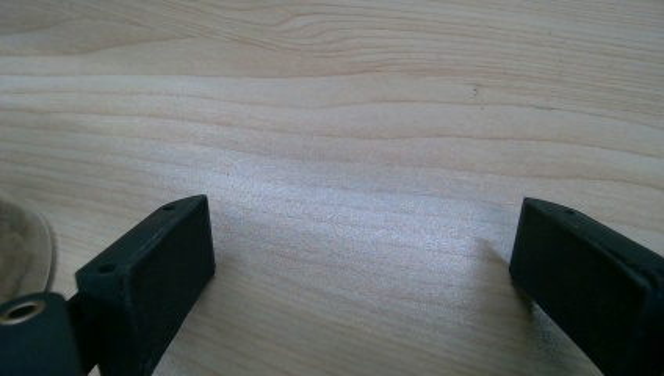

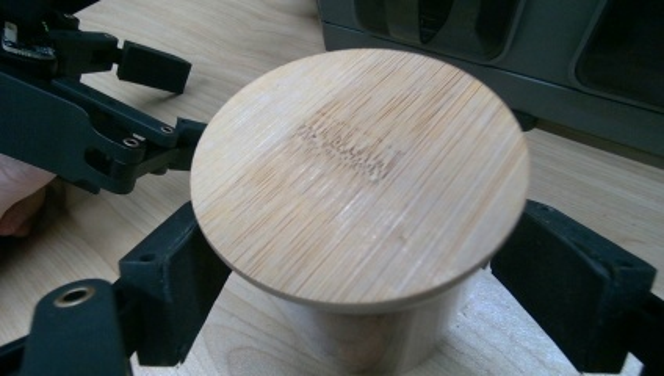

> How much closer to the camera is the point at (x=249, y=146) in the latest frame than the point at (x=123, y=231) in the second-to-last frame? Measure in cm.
2.9 cm
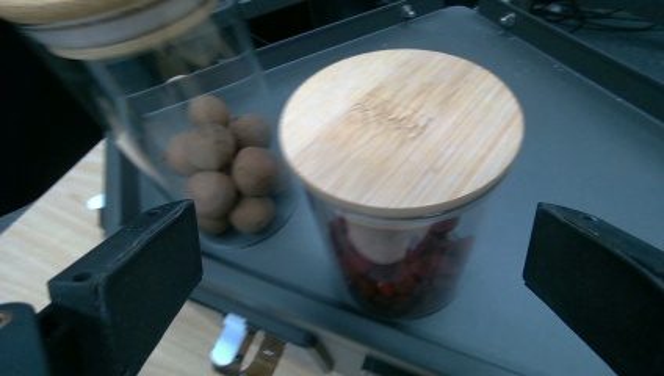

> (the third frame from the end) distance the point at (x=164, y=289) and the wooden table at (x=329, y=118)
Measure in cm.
8.1 cm
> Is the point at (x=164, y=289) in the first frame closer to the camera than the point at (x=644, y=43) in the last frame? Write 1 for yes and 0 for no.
1
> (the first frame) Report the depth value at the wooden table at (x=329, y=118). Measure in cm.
12.5 cm
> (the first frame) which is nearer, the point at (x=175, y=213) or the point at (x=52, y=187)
the point at (x=175, y=213)
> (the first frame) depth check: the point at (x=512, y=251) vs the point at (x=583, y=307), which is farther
the point at (x=512, y=251)
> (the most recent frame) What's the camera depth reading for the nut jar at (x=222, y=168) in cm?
15.1 cm
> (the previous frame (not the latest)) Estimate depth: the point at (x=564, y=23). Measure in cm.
13.3 cm
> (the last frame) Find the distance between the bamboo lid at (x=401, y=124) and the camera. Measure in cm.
9.5 cm
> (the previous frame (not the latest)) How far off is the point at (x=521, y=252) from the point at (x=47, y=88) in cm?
15.4 cm
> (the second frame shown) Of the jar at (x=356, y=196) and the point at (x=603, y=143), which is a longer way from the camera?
the point at (x=603, y=143)
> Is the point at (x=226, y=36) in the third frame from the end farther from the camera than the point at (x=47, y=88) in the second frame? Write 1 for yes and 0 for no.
1
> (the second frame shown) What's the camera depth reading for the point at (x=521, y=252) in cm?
8.0 cm
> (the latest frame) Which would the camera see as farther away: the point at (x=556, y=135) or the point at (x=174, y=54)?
the point at (x=556, y=135)
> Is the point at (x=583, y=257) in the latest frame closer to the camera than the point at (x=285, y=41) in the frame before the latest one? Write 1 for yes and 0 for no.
1
